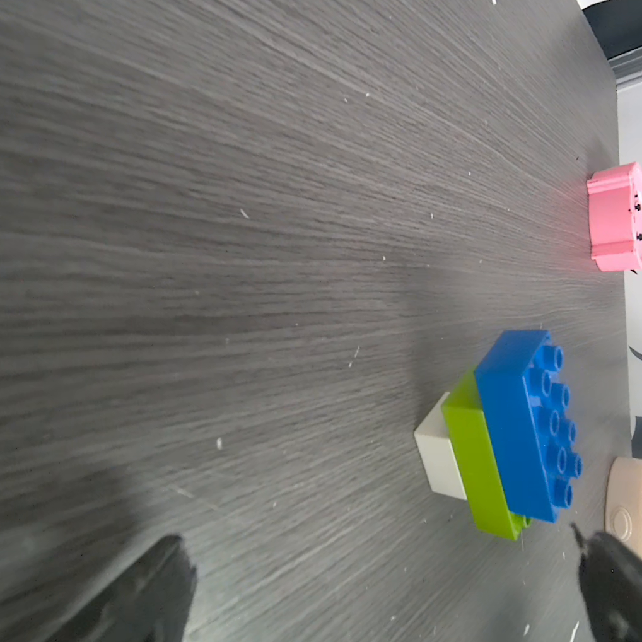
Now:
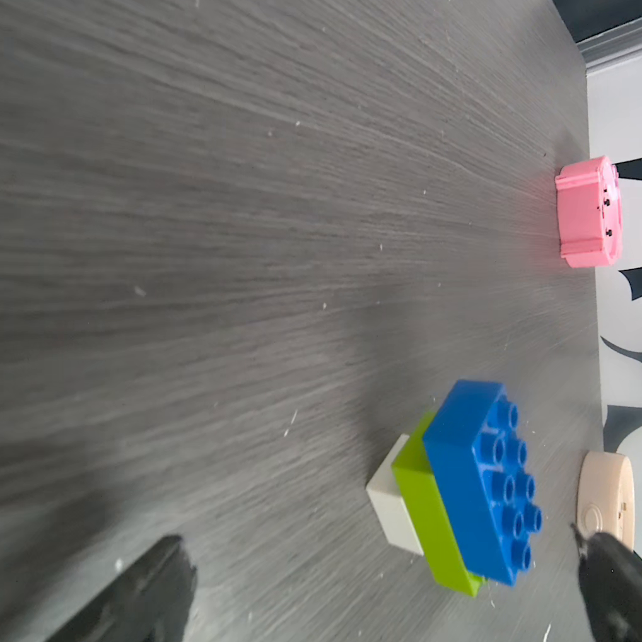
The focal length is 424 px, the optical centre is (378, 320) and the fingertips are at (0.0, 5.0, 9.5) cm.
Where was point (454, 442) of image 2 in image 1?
[505, 372]
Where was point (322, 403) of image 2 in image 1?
[379, 346]
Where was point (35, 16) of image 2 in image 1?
out of view
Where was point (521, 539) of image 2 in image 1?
[564, 477]
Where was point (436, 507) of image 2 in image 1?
[483, 445]
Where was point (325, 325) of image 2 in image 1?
[384, 276]
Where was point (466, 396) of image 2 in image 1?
[514, 338]
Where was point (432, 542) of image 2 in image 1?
[476, 483]
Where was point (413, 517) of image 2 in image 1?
[459, 458]
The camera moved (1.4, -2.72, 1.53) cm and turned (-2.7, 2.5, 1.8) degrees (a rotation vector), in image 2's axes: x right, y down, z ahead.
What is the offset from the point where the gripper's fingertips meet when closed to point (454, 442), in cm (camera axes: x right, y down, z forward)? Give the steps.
In image 1: (505, 372)
Lens distortion: small
With the camera's turn undone = (505, 372) rotated by (2.7, -2.5, -1.8) degrees = (486, 348)
Parallax in y = 348 - 442 = -94 px
Pixels from centre = 348 - 320 = 28 px
Depth = (focal length · move down - pixels from centre · move ahead) / parallax = (424 · (-2.72) - 28 · 1.53) / (-94) = (-1153.28 - 42.84) / (-94) = -1196.12 / (-94) = 12.7 cm
Right of the camera ≈ 2.3 cm
Down from the camera ≈ 3.4 cm
From the fingertips = (right, down, depth) - fingertips = (2.3, 3.4, 12.7) - (0.0, 5.0, 9.5) = (2.3, -1.6, 3.2) cm
Between the fingers? no
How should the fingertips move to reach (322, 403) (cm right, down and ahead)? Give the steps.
In image 1: (379, 346)
Lens distortion: small
With the camera's turn undone = (379, 346) rotated by (2.7, -2.5, -1.8) degrees = (361, 326)
Parallax in y = 326 - 403 = -77 px
Pixels from centre = 326 - 320 = 6 px
Depth = (focal length · move down - pixels from centre · move ahead) / parallax = (424 · (-2.72) - 6 · 1.53) / (-77) = (-1153.28 - 9.18) / (-77) = -1162.46 / (-77) = 15.1 cm
Right of the camera ≈ -2.0 cm
Down from the camera ≈ 2.8 cm
From the fingertips = (right, down, depth) - fingertips = (-2.0, 2.8, 15.1) - (0.0, 5.0, 9.5) = (-2.0, -2.2, 5.6) cm
Between the fingers? no
